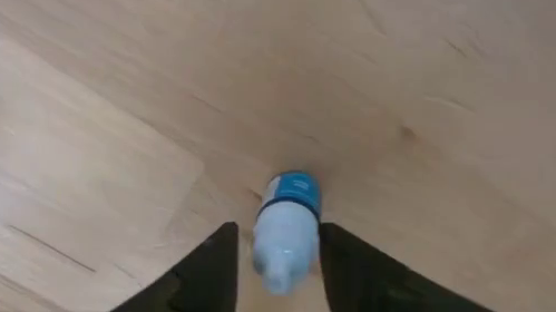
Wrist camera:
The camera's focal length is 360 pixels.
> Ignore everything else; how wide is the small white-capped bottle at column 286, row 231? Answer in a sentence.
It measures about 1.7 centimetres.
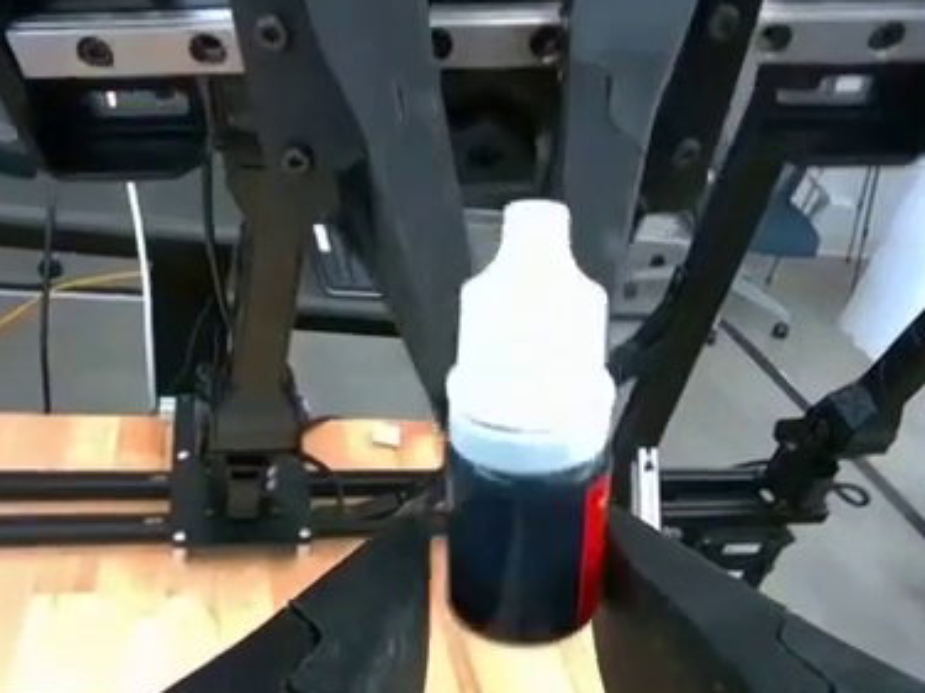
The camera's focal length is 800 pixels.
> Ignore everything else; how wide is the bottle? Answer in a sentence.
It measures about 1.9 centimetres.
